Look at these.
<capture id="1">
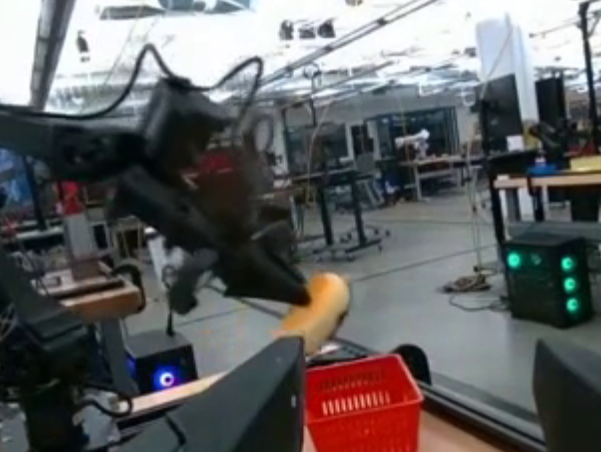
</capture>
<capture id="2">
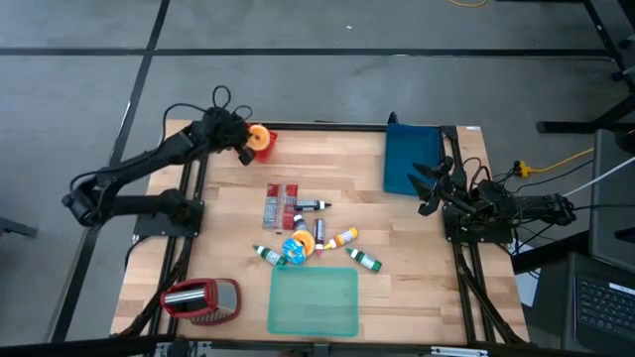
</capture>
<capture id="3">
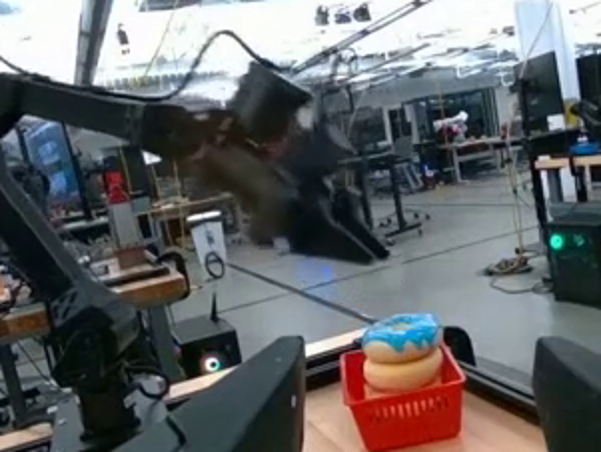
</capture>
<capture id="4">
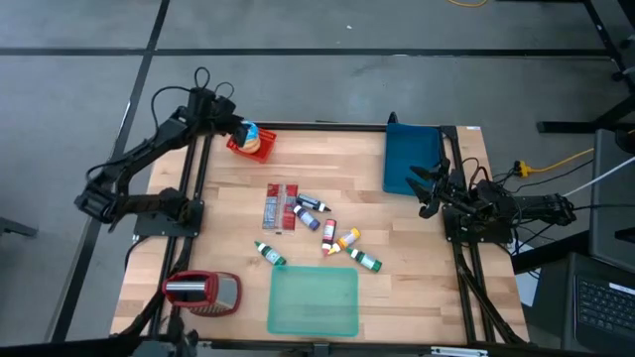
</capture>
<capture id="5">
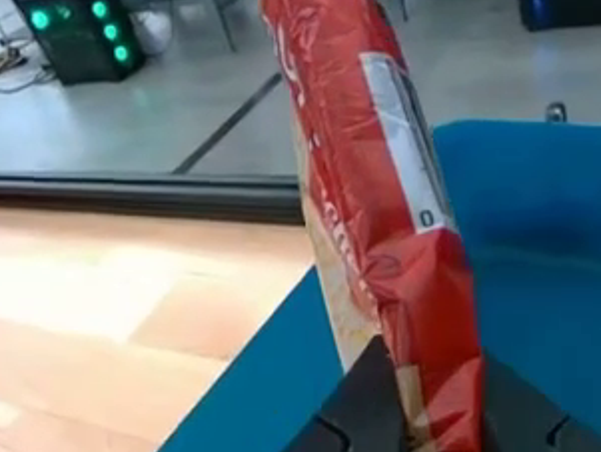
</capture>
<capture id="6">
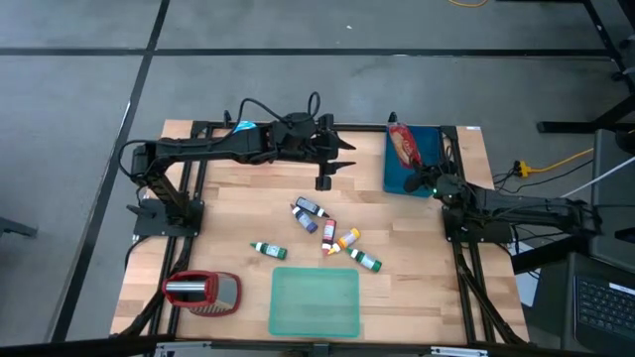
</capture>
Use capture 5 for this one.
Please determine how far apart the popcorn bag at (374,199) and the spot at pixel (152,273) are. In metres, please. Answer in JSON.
{"estimate_m": 0.30}

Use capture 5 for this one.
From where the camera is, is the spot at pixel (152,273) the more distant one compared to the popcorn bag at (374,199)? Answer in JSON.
{"estimate": true}

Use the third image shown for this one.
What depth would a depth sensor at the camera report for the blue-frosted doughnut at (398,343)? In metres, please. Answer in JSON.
{"estimate_m": 0.62}

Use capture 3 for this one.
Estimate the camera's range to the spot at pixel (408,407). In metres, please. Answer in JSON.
{"estimate_m": 0.57}

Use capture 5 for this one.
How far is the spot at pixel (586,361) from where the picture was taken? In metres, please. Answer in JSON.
{"estimate_m": 0.23}

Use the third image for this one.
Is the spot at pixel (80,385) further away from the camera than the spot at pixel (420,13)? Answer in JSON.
{"estimate": false}

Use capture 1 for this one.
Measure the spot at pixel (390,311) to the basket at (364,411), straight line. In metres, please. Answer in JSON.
{"estimate_m": 3.70}

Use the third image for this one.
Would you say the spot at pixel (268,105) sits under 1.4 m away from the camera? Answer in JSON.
{"estimate": true}

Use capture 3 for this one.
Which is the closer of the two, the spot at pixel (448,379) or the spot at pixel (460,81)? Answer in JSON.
{"estimate": "spot at pixel (448,379)"}

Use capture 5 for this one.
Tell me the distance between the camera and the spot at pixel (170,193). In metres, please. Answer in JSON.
{"estimate_m": 0.43}

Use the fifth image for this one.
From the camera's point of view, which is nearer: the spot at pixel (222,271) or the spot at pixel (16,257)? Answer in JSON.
{"estimate": "spot at pixel (222,271)"}

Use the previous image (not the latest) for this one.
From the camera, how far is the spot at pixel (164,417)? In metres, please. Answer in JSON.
{"estimate_m": 0.28}

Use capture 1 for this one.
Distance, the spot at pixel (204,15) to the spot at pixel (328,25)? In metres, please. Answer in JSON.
{"estimate_m": 0.98}

